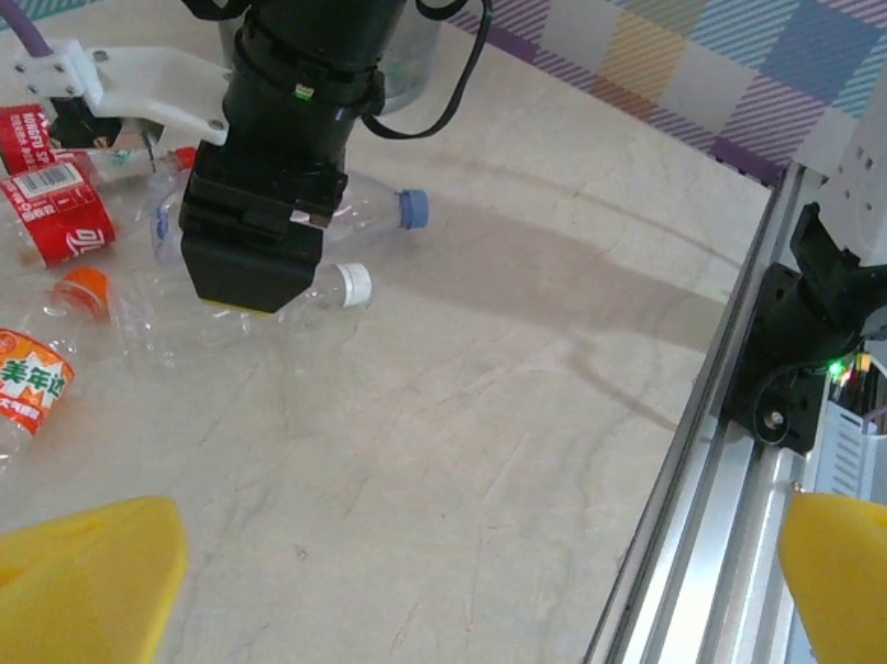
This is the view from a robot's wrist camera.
Would you disagree or agree that, from the camera's view, the blue cap @ column 416, row 209 is not on the gripper's right? agree
Going to the white cap @ column 358, row 285 and then back again, does the gripper move rightward first, in the camera's view? no
